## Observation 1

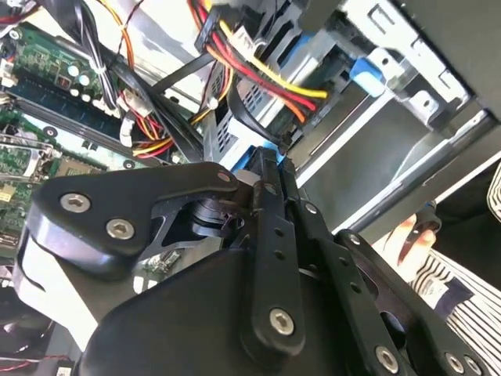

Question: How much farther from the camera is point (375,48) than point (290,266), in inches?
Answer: 2.0

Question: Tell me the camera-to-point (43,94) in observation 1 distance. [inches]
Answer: 9.6

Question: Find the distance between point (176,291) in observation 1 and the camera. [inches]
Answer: 2.6

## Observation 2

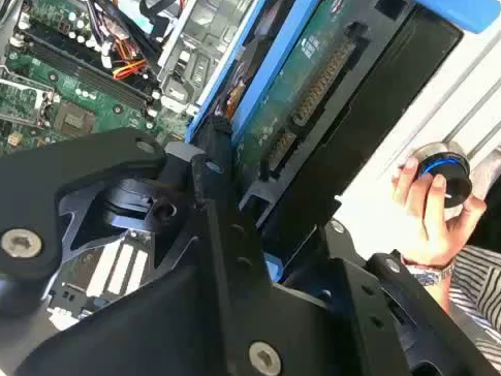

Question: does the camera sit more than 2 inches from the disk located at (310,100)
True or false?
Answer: True

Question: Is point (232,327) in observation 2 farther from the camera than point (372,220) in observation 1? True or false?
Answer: False

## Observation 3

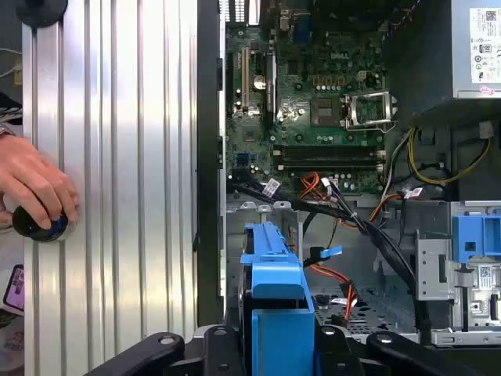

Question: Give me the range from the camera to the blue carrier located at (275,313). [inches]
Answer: 4.0

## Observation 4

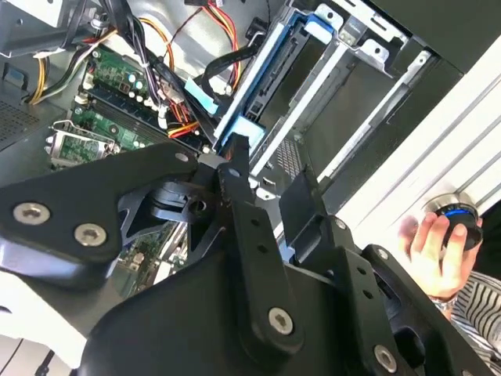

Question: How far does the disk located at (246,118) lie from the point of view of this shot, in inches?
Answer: 8.4

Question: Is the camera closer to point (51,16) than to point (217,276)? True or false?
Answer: False

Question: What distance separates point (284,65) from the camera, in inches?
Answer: 7.7

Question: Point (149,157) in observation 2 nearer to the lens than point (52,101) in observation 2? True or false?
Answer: True

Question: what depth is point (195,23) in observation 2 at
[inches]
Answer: 10.9

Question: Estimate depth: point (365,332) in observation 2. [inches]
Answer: 3.1

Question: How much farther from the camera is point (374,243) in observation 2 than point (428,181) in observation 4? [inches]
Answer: 6.6

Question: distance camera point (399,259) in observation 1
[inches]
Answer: 16.6

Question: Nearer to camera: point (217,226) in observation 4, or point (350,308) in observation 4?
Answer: point (350,308) in observation 4

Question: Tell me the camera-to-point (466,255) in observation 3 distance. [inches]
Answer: 11.7

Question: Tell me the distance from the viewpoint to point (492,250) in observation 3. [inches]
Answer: 11.8

